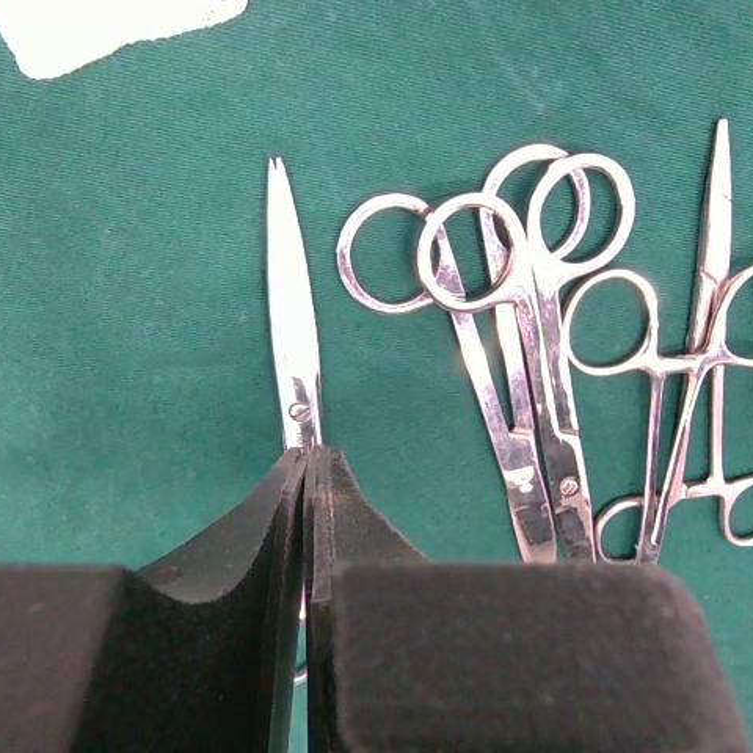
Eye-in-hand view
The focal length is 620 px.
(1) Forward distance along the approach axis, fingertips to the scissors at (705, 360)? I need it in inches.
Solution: 0.9 inches
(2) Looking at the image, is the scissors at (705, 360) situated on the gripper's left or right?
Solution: right
